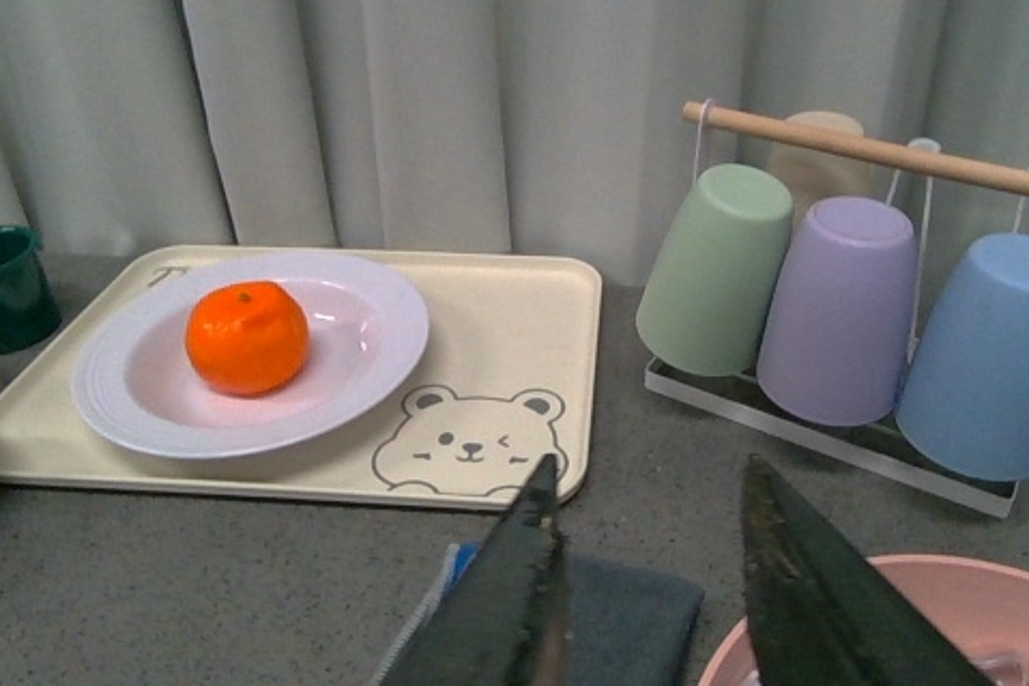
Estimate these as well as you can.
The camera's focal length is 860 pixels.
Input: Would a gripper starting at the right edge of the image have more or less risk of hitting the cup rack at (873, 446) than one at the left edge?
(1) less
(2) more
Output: (2)
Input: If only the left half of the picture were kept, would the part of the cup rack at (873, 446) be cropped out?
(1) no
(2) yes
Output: (2)
